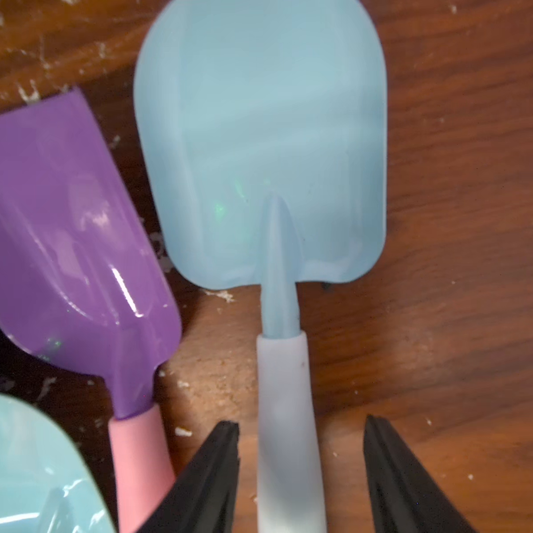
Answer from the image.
> Side offset from my fingertips to the separate purple shovel located at x=15, y=185? Tell me briefly.
From here, 4 inches left.
